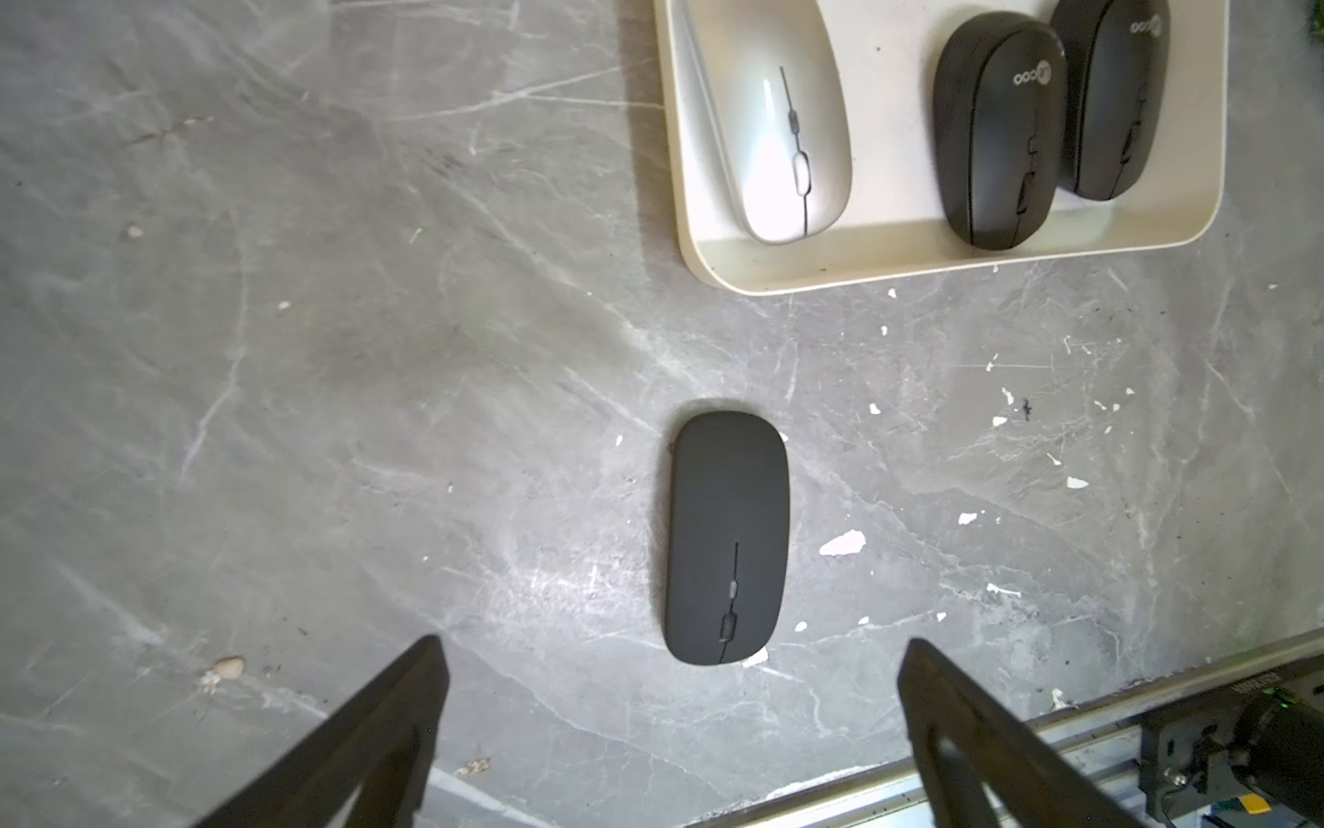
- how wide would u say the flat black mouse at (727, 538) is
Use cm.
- Looks like 5.5 cm.
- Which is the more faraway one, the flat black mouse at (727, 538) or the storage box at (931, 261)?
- The storage box is further away.
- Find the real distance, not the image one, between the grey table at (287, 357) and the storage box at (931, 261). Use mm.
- ~290 mm
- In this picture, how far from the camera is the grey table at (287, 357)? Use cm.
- Looks like 17.8 cm.
